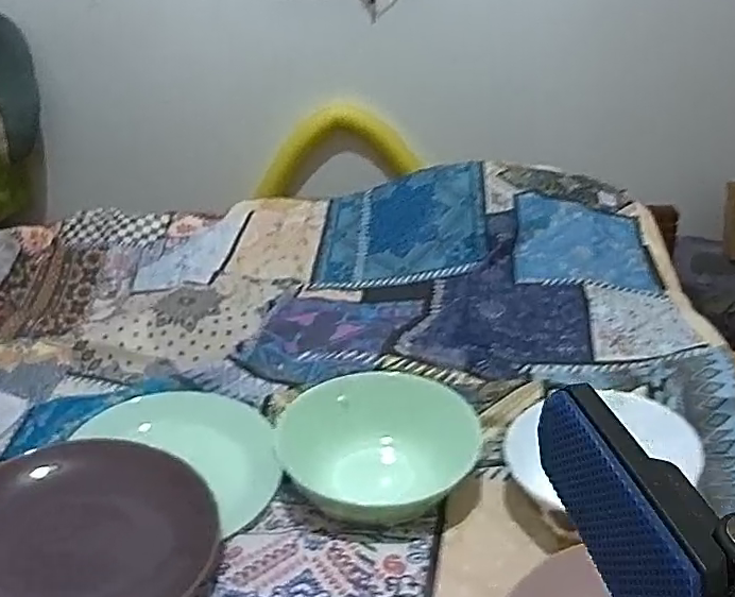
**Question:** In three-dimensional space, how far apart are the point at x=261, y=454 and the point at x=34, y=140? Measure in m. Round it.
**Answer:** 1.5

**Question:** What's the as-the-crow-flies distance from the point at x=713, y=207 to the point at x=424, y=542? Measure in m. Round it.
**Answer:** 1.7

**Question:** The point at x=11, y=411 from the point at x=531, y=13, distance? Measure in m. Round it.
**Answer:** 1.5

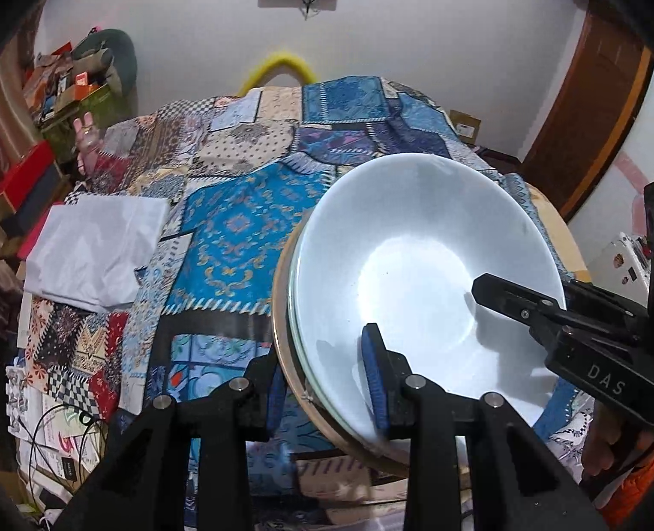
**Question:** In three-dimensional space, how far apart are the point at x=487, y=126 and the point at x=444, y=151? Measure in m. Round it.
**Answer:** 1.7

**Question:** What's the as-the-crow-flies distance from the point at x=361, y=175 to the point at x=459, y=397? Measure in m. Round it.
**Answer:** 0.1

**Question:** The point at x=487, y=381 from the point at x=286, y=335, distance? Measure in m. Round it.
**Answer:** 0.1

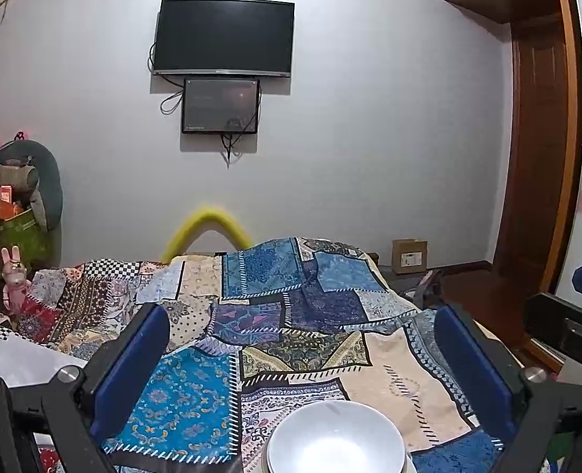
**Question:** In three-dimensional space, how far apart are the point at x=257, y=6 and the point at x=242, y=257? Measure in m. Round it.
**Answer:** 1.3

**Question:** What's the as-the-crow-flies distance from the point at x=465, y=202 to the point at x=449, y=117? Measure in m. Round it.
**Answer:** 0.6

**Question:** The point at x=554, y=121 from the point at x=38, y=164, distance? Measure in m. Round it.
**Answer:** 3.2

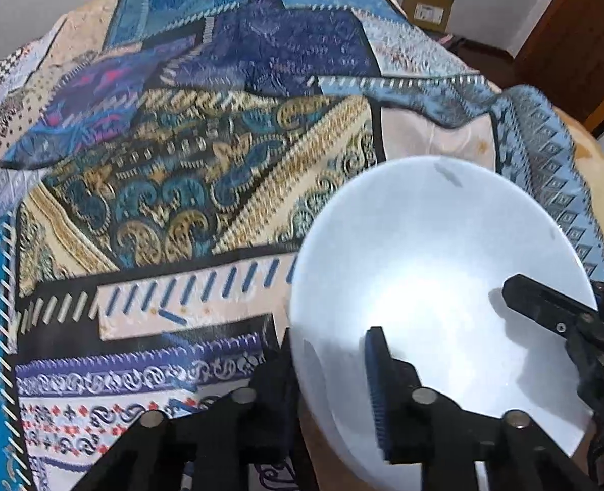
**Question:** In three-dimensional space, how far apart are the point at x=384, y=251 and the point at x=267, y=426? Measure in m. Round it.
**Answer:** 0.1

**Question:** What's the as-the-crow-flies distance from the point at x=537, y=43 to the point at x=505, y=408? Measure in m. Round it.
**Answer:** 2.2

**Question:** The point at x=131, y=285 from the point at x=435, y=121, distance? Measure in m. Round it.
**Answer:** 0.2

